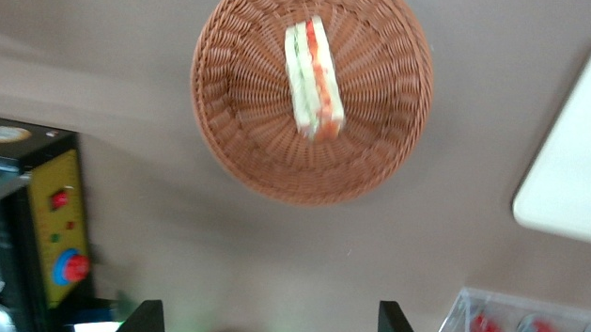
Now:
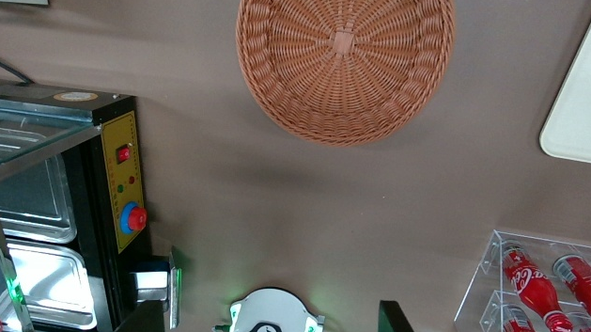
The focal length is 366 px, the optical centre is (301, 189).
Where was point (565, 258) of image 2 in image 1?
[530, 320]
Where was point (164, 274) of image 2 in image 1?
[107, 323]
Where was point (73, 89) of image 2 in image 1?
[4, 122]
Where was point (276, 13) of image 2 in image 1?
[239, 57]
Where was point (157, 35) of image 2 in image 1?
[103, 68]
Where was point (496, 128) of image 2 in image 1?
[469, 190]
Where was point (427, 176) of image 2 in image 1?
[395, 233]
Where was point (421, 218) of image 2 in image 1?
[388, 274]
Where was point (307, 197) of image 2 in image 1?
[268, 247]
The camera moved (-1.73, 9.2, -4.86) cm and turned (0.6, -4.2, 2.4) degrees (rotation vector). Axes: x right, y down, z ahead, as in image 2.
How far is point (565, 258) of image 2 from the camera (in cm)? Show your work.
Match in image 1: (530, 320)
Lens distortion: small
With the camera's turn undone = (530, 320) rotated by (-0.6, 4.2, -2.4) degrees = (576, 320)
Shift in y = 320 − 258 = 62 px
Pixels from centre = 320 − 189 = 131 px
Depth = (focal length × move down − pixels from centre × move ahead) ÷ shift = (366 × 9.2 − 131 × (-4.86)) ÷ 62 = (3367.2 − (-636.66)) ÷ 62 = 4003.86 ÷ 62 = 64.6 cm
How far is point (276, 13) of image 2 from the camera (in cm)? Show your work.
Match in image 1: (239, 57)
Lens distortion: small
With the camera's turn undone = (239, 57) rotated by (-0.6, 4.2, -2.4) degrees = (261, 65)
Shift in y = 65 − 13 = 52 px
Pixels from centre = 65 − 189 = -124 px
Depth = (focal length × move down − pixels from centre × move ahead) ÷ shift = (366 × 9.2 − (-124) × (-4.86)) ÷ 52 = (3367.2 − 602.64) ÷ 52 = 2764.56 ÷ 52 = 53.2 cm
